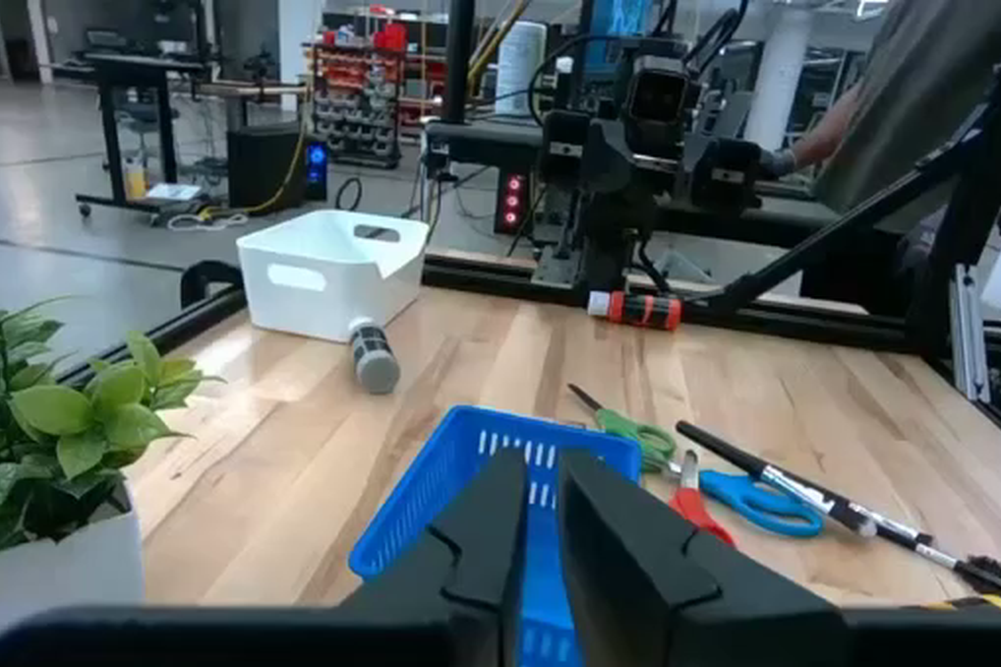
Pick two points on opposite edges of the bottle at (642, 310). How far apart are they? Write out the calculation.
Real size ≈ 9.9 cm
Edge pixels: (588, 304), (678, 314)
Size in pixels = √((678 − 588)² + (314 − 304)²) = 91 px
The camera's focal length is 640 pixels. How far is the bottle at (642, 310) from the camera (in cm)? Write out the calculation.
Depth = focal length × real size / size in pixels = 640 × 9.9 / 91 = 69.6 cm
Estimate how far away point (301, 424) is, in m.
0.465
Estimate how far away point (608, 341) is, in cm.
66.7
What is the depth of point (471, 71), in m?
1.241
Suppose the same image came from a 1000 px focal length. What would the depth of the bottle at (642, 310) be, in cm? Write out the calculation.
Depth = focal length × real size / size in pixels = 1000 × 9.9 / 91 = 108.8 cm
